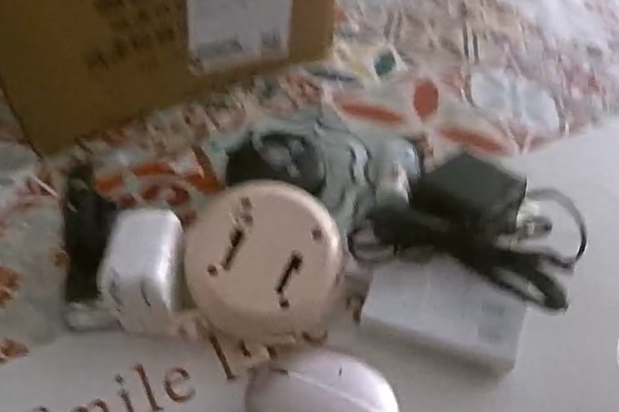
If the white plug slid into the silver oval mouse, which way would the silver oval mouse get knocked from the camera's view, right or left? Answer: right
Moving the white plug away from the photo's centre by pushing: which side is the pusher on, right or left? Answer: right
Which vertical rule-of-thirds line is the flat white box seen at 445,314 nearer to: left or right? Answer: right
